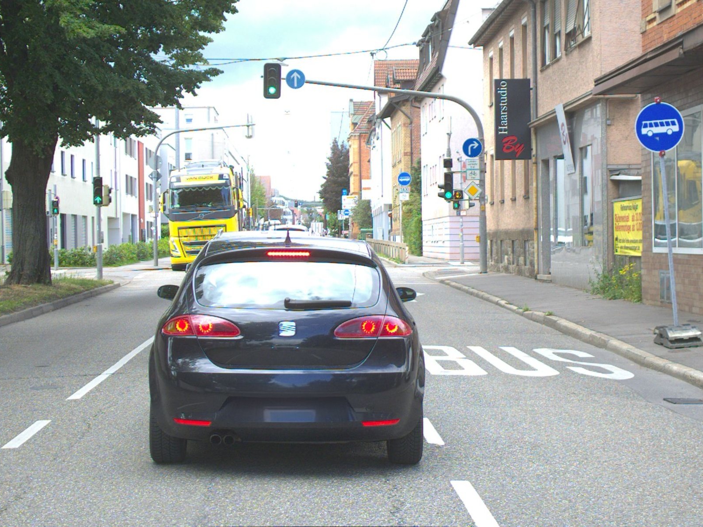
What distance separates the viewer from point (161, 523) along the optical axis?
784 centimetres

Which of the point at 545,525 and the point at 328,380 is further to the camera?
the point at 328,380

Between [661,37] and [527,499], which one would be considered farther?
[661,37]

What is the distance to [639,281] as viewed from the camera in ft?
91.3

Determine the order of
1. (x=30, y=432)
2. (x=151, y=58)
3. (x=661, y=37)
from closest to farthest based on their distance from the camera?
(x=30, y=432)
(x=661, y=37)
(x=151, y=58)

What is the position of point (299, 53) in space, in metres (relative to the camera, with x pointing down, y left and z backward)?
(-6.23, 1.55, -44.81)

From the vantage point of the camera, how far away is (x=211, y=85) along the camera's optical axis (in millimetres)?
34806

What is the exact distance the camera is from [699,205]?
23.3 metres

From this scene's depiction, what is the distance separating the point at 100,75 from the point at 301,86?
43.6 ft

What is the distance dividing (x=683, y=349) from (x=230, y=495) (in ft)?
33.5

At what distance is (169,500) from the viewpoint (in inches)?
336

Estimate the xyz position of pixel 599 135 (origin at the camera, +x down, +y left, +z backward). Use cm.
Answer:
(-263, -511, -3107)

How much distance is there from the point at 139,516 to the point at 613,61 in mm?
22908

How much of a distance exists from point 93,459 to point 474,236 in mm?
50560

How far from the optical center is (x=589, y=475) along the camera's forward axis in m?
9.55

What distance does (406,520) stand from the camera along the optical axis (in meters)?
8.03

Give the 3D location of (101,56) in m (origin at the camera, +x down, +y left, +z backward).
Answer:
(-4.45, 5.41, -32.45)

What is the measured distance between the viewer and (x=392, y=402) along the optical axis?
8960 mm

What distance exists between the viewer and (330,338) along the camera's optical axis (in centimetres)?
899

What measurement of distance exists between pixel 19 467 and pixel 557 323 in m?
15.4

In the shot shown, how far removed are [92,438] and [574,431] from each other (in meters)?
3.67

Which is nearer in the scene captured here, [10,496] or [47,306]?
[10,496]

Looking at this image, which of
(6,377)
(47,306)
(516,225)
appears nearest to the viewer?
(6,377)
